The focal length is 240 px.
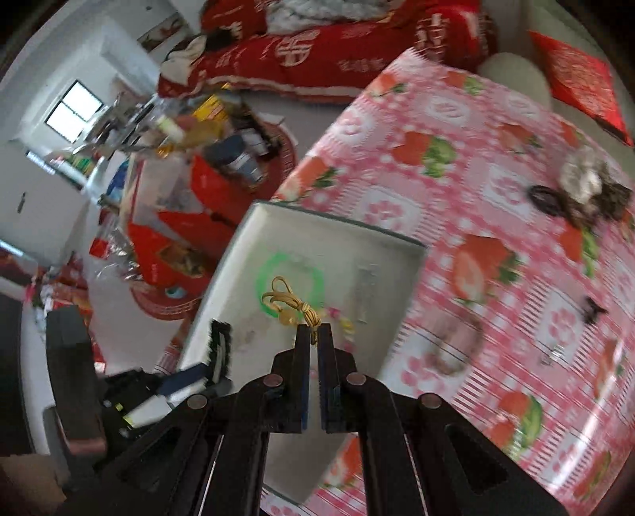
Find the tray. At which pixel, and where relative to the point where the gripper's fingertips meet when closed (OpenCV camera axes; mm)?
(396, 278), offset (85, -29, 106)

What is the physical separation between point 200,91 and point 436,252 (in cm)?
237.2

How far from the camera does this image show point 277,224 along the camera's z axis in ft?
1.01

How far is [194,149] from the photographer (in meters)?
0.56

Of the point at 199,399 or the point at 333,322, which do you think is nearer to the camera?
the point at 199,399

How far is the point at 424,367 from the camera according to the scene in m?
0.20

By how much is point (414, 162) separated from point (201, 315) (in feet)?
1.08

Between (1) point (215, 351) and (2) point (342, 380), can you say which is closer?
(2) point (342, 380)

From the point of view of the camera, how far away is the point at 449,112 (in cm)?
28.3

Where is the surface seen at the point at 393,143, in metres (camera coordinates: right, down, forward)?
(0.115, -0.181, 0.297)

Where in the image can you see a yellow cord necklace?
(291,304)

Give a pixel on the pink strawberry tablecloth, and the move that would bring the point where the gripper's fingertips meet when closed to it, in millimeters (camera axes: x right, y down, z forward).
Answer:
(495, 159), offset (250, -189, 106)

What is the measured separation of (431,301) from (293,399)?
195 mm

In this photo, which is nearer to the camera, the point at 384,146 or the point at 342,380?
the point at 342,380

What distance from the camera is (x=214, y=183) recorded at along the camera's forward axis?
48.1 centimetres

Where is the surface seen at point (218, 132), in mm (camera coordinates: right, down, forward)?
(-266, -396, 582)

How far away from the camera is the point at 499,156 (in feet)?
0.77

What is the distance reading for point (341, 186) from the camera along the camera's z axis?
0.989 feet

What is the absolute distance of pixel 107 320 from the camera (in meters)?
1.33

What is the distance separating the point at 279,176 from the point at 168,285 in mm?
395
